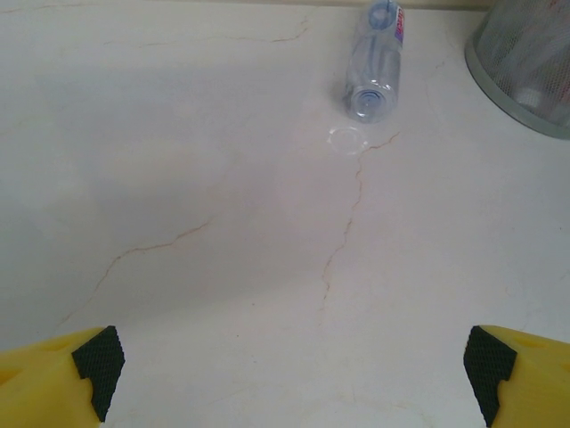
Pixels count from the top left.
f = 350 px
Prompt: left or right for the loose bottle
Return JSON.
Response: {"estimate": "right"}

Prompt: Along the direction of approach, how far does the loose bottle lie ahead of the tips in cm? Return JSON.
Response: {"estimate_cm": 30.3}

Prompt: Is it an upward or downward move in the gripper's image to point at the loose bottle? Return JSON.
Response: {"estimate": "up"}

